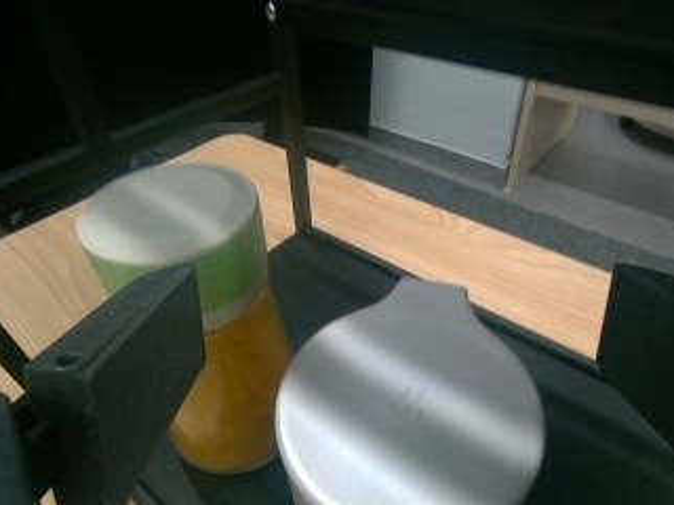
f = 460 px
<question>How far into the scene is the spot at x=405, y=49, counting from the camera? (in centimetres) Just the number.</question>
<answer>19.9</answer>
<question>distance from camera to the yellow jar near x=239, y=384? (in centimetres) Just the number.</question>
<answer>17.1</answer>
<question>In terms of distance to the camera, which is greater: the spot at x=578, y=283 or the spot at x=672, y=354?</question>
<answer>spot at x=578, y=283</answer>
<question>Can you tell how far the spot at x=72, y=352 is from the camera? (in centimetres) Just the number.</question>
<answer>6.4</answer>
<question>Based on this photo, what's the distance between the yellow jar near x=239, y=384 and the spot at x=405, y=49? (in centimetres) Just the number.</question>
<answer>15.6</answer>
